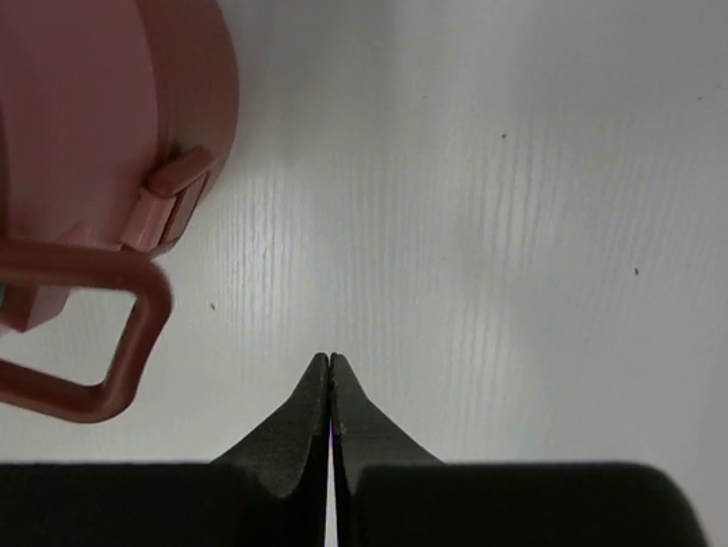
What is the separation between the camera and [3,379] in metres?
0.096

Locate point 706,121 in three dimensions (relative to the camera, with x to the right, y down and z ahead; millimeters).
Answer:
(139, -62, 228)

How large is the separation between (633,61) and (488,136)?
6.1 centimetres

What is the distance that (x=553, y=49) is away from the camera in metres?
0.224

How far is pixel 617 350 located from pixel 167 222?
0.214 metres

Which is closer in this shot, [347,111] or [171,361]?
[347,111]

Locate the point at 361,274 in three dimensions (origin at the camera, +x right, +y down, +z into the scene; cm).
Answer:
(-0.2, 0.1, 26.4)

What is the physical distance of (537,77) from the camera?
0.749 feet

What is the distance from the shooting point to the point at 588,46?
223mm

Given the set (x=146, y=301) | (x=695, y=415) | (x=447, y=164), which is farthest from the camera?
(x=695, y=415)

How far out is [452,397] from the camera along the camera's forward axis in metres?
0.282

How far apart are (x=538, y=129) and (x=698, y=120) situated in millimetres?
62

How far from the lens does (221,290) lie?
275 mm

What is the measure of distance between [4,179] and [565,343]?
0.792 feet

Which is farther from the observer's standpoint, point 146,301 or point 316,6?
point 316,6

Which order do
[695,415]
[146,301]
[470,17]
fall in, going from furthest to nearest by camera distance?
[695,415] > [470,17] > [146,301]

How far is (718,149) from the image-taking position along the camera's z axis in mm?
231

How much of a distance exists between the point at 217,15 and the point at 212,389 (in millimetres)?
187

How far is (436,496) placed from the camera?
3.2 cm

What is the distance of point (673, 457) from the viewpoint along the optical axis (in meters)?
0.281

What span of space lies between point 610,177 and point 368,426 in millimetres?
191

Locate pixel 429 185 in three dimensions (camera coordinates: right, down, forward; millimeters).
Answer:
(29, -39, 247)

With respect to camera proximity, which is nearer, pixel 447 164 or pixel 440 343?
pixel 447 164
